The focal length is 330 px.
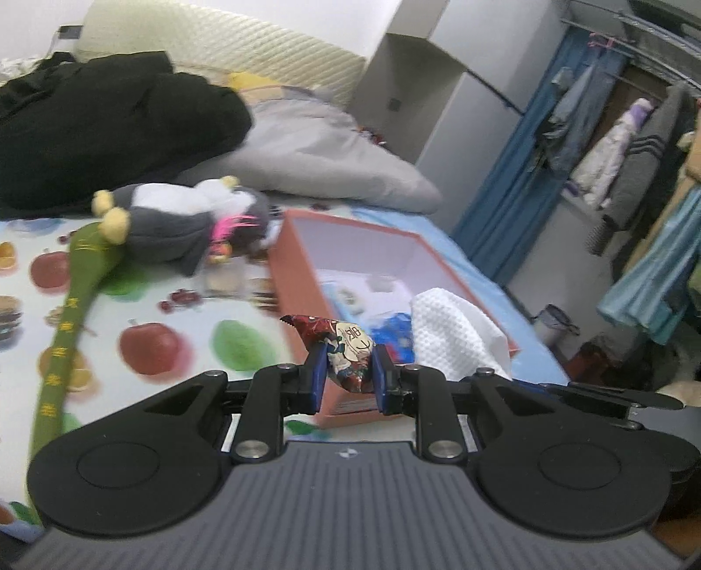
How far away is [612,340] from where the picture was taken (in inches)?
53.91

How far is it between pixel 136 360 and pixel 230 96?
569 millimetres

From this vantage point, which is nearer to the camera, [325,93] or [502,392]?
[502,392]

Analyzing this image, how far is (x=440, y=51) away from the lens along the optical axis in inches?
61.16

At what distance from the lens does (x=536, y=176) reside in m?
1.996

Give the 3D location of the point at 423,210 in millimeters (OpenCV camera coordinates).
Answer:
(283, -254, 1225)

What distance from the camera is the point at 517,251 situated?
88.11 inches

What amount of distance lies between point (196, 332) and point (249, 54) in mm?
1806

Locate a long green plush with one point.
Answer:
(65, 324)

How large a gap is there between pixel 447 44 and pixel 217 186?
67.47 inches

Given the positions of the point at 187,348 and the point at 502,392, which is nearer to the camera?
the point at 502,392

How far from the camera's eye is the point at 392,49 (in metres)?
1.831

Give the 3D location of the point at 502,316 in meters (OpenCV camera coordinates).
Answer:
(0.419, 0.110, 0.831)

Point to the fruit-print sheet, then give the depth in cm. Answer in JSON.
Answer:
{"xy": [175, 324], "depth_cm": 40.1}

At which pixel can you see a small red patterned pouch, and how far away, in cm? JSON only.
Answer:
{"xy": [345, 346], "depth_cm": 15.4}

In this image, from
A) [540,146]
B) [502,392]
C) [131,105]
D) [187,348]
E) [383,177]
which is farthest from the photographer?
[540,146]

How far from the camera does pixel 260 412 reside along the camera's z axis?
0.076 m

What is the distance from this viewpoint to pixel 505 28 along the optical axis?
58.52 inches

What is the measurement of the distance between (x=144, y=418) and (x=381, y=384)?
0.076m

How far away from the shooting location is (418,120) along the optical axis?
2.021 metres

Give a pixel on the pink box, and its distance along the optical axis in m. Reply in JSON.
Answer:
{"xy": [302, 280], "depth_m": 0.442}
